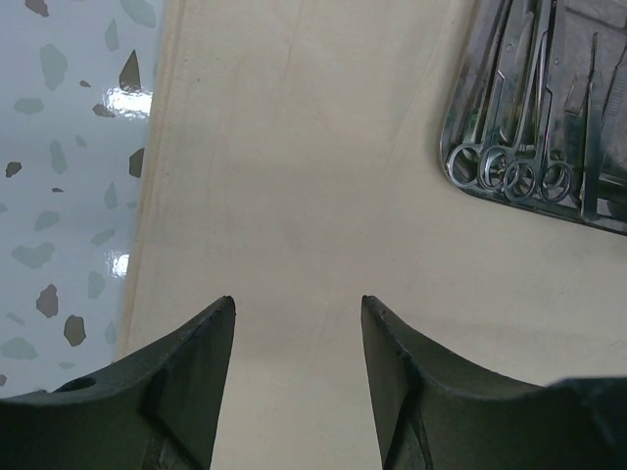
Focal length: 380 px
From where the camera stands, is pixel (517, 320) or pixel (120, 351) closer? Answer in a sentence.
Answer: For pixel (517, 320) versus pixel (120, 351), closer to the camera is pixel (120, 351).
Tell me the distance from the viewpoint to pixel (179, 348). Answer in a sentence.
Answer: Pixel (179, 348) sits 9.3 centimeters from the camera.
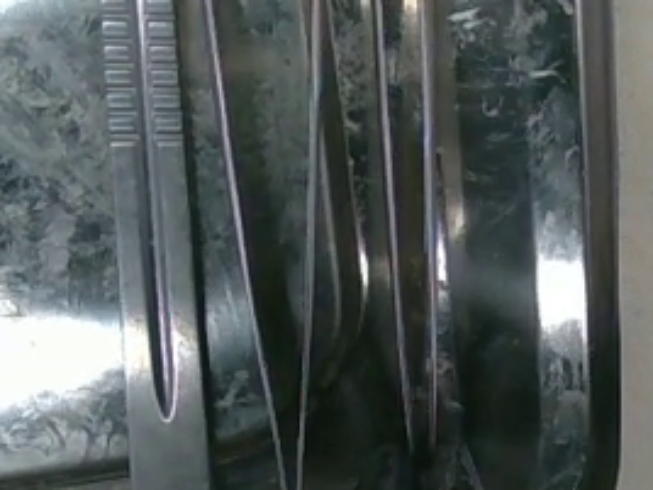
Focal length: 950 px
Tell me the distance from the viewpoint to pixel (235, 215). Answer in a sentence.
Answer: Pixel (235, 215) sits 13.3 centimeters from the camera.
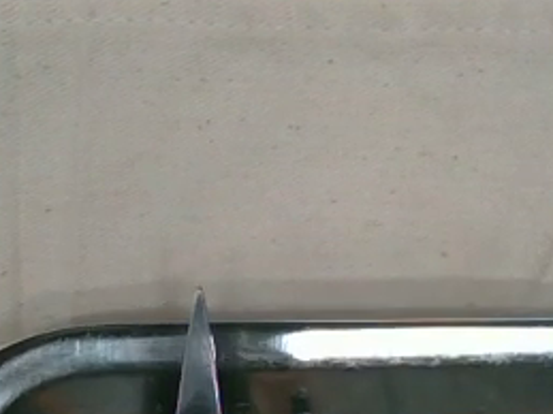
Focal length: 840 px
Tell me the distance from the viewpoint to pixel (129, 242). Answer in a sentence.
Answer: Pixel (129, 242) sits 14.3 centimeters from the camera.
